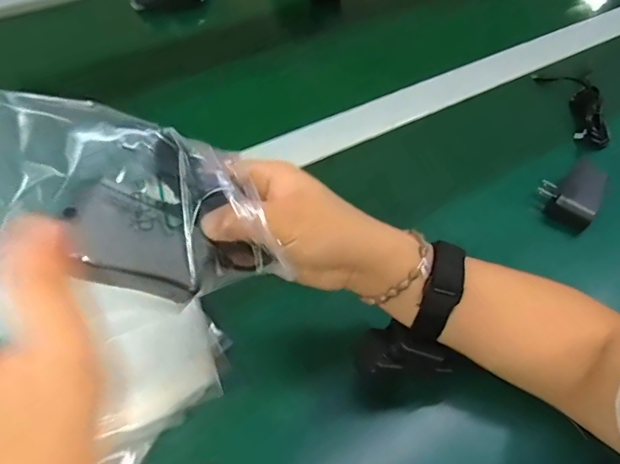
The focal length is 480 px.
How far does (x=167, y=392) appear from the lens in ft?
1.249

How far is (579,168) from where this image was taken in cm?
49.3

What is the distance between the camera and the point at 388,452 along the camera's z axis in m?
0.361

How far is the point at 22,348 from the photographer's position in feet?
0.565

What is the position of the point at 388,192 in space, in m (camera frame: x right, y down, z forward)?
(0.119, -0.059, 0.700)

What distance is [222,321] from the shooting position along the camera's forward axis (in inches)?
16.58

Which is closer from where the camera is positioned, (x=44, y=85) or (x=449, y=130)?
(x=449, y=130)

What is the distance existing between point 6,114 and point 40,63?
0.615 metres

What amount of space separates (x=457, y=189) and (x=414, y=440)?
36.5 centimetres

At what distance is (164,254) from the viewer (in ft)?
0.845

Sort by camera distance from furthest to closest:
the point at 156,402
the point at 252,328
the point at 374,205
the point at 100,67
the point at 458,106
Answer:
the point at 100,67 > the point at 374,205 > the point at 458,106 > the point at 252,328 > the point at 156,402

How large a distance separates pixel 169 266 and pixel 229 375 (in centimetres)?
17.4

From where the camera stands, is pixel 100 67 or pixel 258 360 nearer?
pixel 258 360

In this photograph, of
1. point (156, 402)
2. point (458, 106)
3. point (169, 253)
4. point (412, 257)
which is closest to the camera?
point (169, 253)

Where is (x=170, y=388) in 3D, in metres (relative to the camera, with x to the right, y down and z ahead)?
(-0.102, 0.119, 0.384)

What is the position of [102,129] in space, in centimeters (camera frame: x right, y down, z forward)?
(-9.9, -5.0, 25.2)

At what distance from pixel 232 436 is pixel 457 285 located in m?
0.211

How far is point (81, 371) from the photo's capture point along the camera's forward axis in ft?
0.602

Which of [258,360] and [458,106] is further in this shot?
[458,106]

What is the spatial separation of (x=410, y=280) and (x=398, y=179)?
0.407m

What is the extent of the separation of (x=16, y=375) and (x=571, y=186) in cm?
52.1

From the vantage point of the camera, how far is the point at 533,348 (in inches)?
12.41

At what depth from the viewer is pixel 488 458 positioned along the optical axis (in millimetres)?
338
